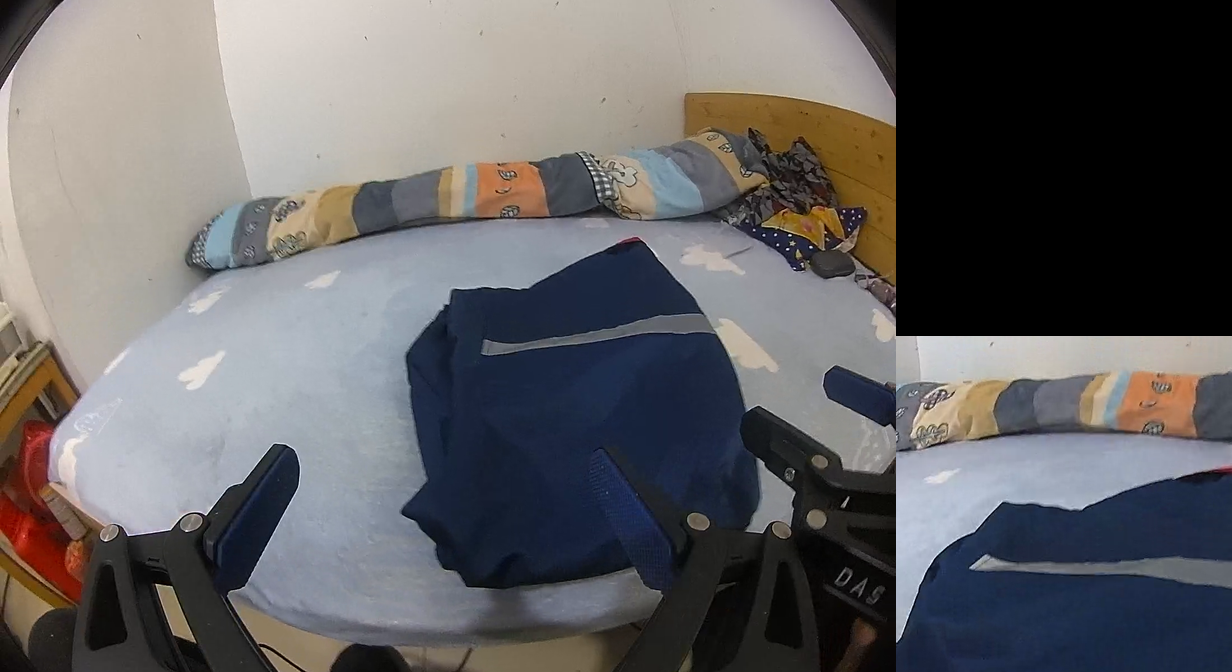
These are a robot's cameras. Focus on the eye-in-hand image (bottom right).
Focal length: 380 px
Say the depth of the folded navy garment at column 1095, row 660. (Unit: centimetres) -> About 21.5 centimetres
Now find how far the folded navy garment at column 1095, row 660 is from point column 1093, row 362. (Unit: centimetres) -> About 130.3 centimetres
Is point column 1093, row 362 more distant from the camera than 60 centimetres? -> Yes
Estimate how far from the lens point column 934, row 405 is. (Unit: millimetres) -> About 1023 millimetres
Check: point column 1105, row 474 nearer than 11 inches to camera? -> No
